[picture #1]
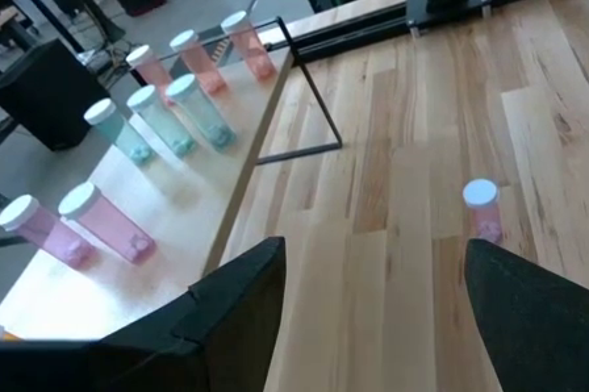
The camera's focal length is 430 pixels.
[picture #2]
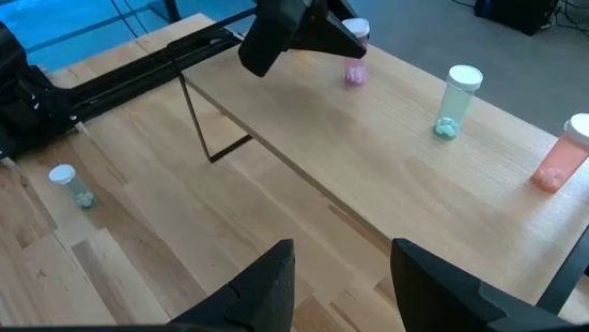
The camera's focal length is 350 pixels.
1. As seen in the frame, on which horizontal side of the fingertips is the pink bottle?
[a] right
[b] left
a
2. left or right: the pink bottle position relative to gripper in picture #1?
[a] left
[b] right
a
